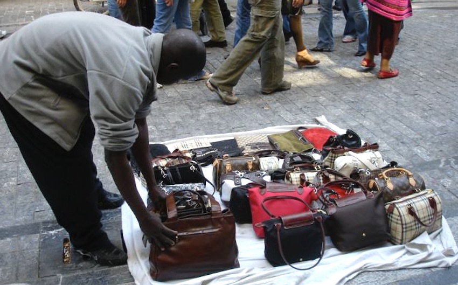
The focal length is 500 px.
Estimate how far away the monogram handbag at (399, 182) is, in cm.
319.7
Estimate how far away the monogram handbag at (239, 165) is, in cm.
353.3
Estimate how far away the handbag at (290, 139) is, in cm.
419.9
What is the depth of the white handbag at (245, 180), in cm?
330.9
